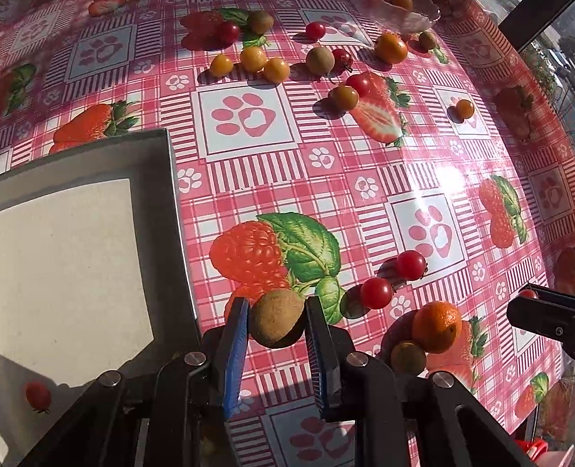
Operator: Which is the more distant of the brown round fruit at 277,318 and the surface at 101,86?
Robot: The surface at 101,86.
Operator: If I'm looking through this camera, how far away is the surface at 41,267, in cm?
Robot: 14.5 cm.
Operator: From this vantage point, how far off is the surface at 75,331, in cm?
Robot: 14.2 cm.
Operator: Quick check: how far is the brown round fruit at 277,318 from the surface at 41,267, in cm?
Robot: 17.5 cm.
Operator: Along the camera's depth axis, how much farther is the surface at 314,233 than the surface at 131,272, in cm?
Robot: 3.4 cm.
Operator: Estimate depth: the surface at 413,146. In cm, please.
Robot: 23.3 cm.
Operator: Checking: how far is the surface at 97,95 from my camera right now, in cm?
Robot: 18.5 cm.
